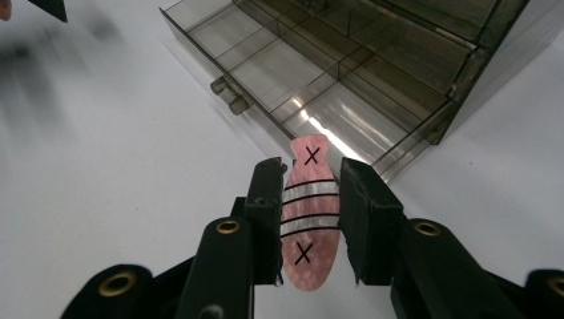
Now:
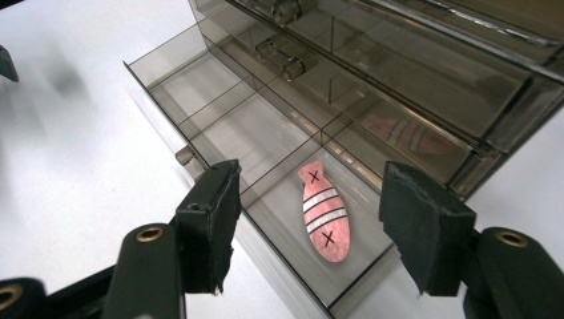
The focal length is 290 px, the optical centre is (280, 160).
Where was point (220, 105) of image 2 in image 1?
[245, 49]
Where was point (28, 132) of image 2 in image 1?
[73, 73]
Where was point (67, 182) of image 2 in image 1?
[112, 113]
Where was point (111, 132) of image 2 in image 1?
[148, 72]
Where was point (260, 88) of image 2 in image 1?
[283, 33]
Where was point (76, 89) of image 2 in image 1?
[112, 35]
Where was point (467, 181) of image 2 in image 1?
[462, 87]
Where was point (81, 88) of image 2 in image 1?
[117, 34]
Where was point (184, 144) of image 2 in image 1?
[215, 81]
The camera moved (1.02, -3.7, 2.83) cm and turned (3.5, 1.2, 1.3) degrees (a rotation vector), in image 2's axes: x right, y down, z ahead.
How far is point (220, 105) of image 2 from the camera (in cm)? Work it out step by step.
Same point in image 1: (245, 49)
Lens distortion: small
With the camera's turn undone = (245, 49) rotated by (-3.5, -1.2, -1.3) degrees = (237, 69)
Parallax in y = 69 − 105 = -36 px
Pixels from centre = 69 − 160 = -91 px
Depth = (focal length × move down − pixels from centre × move ahead) ÷ parallax = (290 × (-3.7) − (-91) × 2.83) ÷ (-36) = (-1073 − (-257.53)) ÷ (-36) = -815.47 ÷ (-36) = 22.7 cm
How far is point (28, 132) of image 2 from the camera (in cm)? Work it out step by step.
Same point in image 1: (73, 73)
Lens distortion: small
With the camera's turn undone = (73, 73) rotated by (-3.5, -1.2, -1.3) degrees = (65, 96)
Parallax in x = 65 − 28 = 37 px
Pixels from centre = 65 − 280 = -215 px
Depth = (focal length × move right − pixels from centre × move ahead) ÷ parallax = (290 × 1.02 − (-215) × 2.83) ÷ 37 = (295.8 − (-608.45)) ÷ 37 = 904.25 ÷ 37 = 24.4 cm
